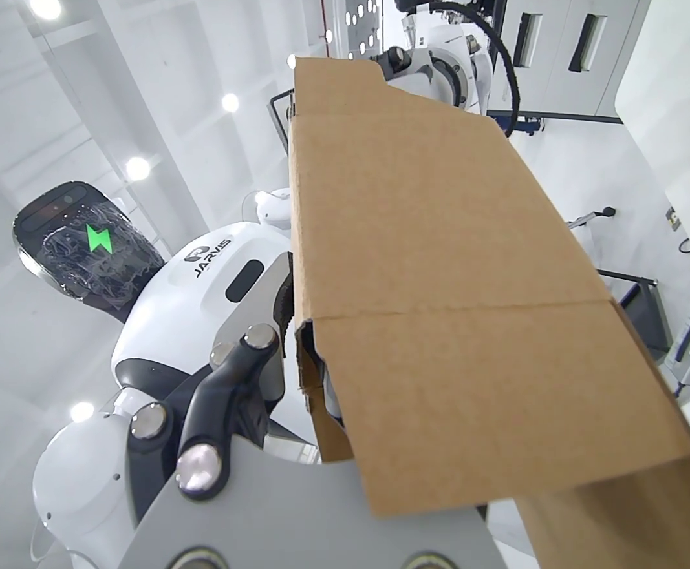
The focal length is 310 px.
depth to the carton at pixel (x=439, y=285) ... 79 mm
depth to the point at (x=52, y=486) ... 287 mm
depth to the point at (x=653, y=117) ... 381 mm
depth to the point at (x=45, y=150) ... 3065 mm
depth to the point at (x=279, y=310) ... 102 mm
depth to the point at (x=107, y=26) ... 3012 mm
